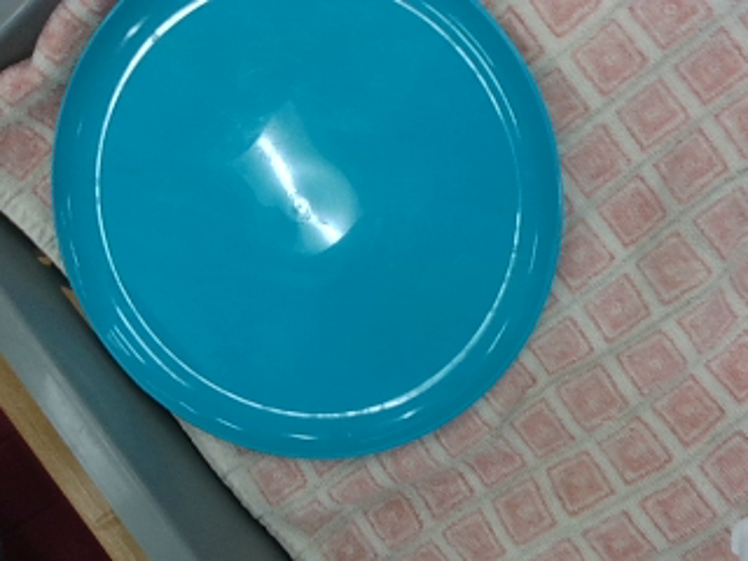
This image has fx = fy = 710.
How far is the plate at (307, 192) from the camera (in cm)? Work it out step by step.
Real size ≈ 17.6 cm
Edge pixels: (59, 229), (559, 229)
Apparent size = 559 − 59 = 500 px
Distance = focal length × real size ÷ apparent size = 710 × 17.6 ÷ 500 = 25.0 cm
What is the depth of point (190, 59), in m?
0.245
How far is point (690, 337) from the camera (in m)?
0.229
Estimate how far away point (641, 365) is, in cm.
23.2
